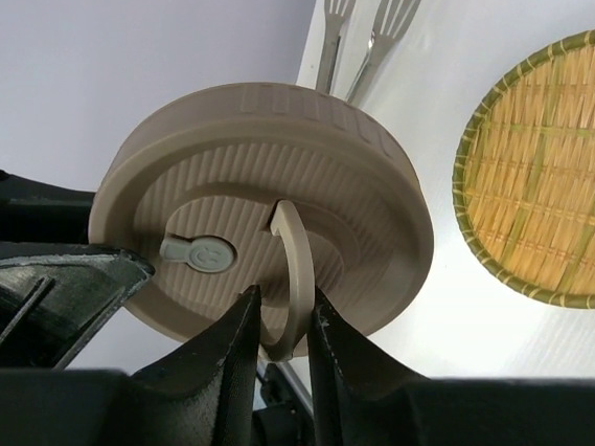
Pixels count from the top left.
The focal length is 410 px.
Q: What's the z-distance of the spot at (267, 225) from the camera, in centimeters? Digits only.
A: 13.1
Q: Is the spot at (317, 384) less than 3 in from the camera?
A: No
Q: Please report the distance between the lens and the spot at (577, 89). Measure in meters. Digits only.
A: 0.277
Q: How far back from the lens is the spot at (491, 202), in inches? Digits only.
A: 12.8
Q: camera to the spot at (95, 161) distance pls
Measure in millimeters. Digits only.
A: 587
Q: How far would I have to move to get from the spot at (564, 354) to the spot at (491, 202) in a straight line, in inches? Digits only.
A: 4.8
